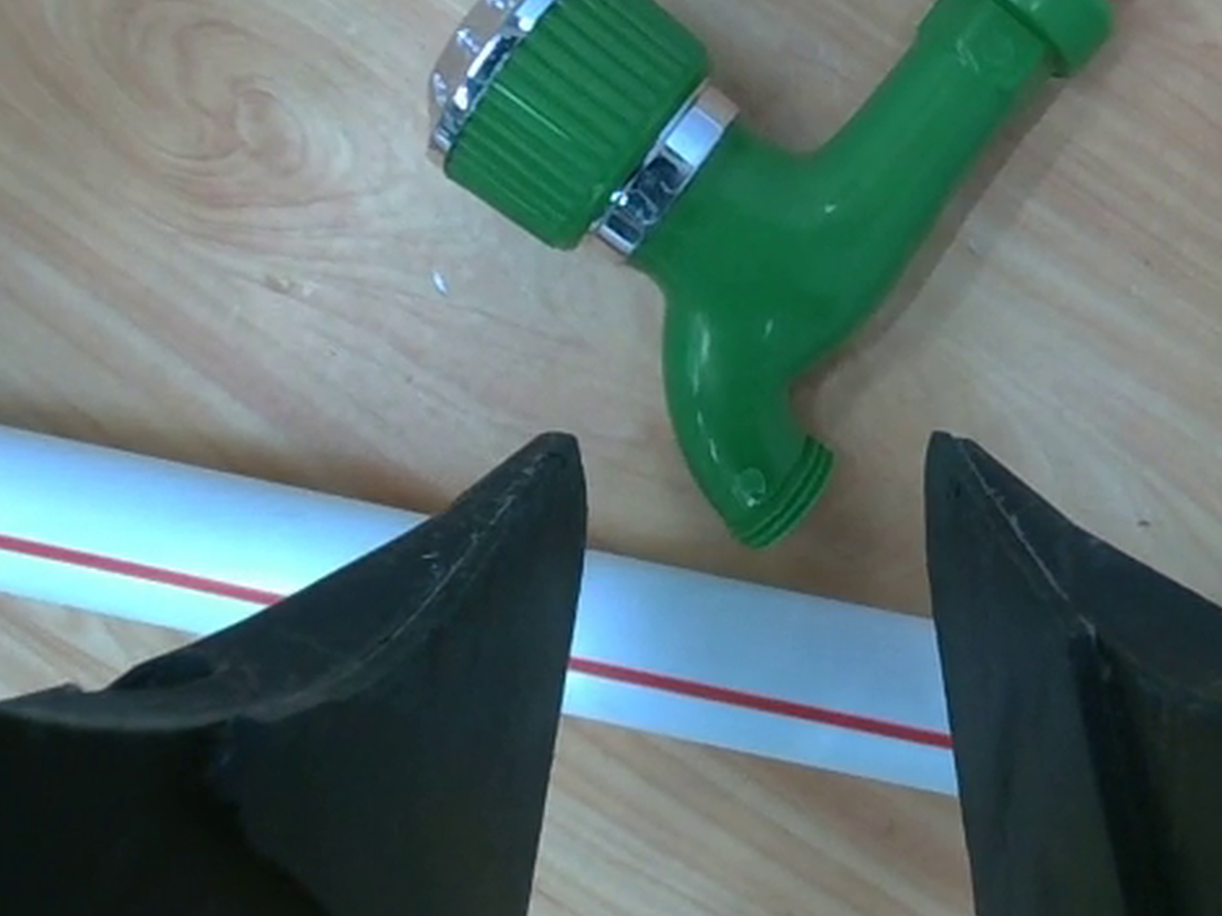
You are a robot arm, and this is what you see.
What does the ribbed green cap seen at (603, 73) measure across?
~2.1 cm
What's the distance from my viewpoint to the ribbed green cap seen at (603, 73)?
~14.6 cm
